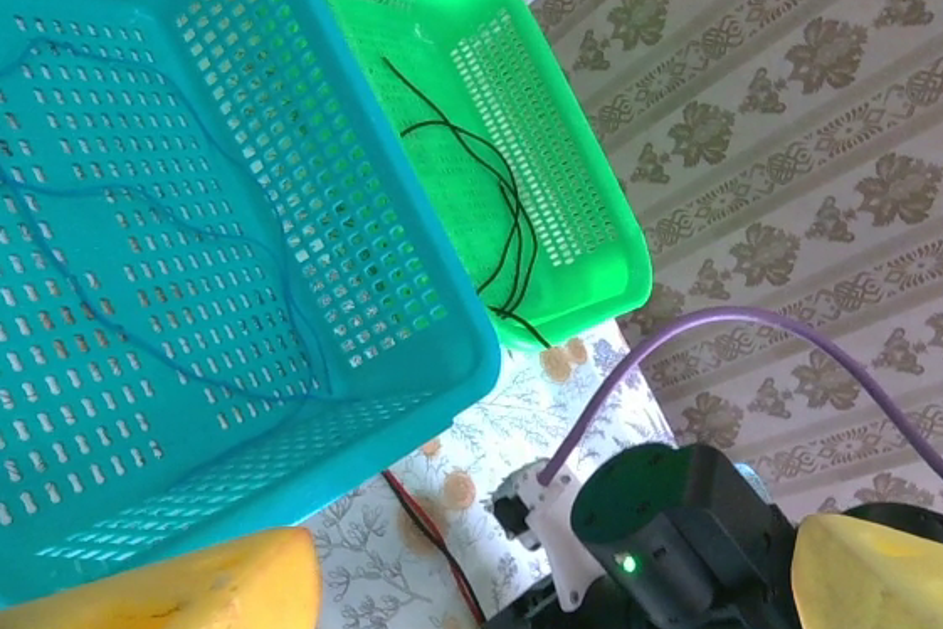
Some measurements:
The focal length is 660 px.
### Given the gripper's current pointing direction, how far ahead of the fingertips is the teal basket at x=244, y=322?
Roughly 27 centimetres.

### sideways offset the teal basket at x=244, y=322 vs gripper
18 centimetres left.

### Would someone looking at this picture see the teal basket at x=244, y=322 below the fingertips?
No.

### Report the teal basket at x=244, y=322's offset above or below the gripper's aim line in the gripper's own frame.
10 centimetres down.

